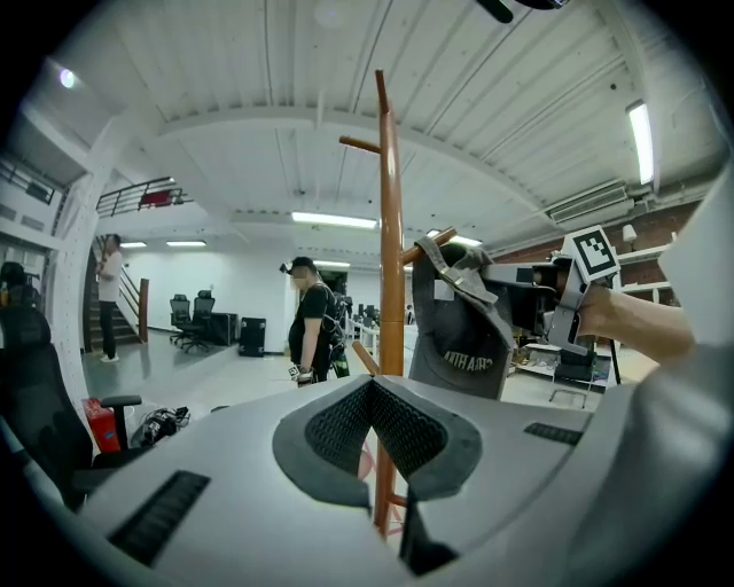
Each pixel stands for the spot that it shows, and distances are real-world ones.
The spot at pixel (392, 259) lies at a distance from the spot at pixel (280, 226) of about 3.4 m.
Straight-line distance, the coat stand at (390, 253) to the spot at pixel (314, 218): 2.4 m.
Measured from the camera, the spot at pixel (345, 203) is 2.5 m away.
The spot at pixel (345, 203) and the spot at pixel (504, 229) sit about 3.2 m from each other.
